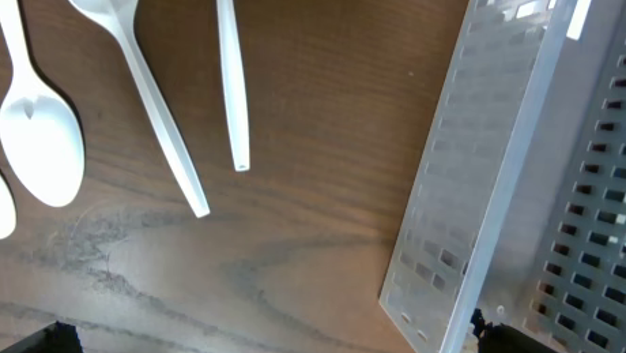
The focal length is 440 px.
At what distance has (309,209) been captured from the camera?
0.260m

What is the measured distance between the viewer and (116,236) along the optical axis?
23.0 centimetres

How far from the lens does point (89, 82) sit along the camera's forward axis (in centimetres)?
21.5

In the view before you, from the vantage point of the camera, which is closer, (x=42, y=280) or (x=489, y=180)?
(x=489, y=180)

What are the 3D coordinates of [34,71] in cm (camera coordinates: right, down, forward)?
(-13.6, -5.1, 20.5)

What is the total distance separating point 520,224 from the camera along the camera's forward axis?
0.302 m

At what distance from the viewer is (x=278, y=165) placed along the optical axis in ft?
0.821

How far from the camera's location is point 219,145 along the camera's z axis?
23.9 centimetres

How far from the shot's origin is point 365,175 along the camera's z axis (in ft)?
0.874

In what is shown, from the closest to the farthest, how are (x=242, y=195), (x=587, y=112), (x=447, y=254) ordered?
1. (x=447, y=254)
2. (x=242, y=195)
3. (x=587, y=112)

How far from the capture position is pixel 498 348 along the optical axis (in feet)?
0.294

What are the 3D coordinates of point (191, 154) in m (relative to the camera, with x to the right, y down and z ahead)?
(-0.066, -0.012, 0.235)

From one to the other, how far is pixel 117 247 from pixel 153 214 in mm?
26

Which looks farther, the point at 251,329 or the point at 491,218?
the point at 251,329

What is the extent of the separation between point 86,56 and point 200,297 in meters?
0.143

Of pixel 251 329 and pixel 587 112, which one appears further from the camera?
pixel 587 112

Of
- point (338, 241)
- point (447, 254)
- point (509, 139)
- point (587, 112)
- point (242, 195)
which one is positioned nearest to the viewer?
point (509, 139)

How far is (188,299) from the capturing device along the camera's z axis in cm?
24.7

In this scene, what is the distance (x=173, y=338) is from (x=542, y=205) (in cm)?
25.0

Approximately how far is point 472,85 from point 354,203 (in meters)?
0.091

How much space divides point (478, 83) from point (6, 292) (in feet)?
0.886

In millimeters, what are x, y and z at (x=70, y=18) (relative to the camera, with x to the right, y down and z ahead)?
(-119, -78, 209)

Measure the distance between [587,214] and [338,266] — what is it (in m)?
0.157
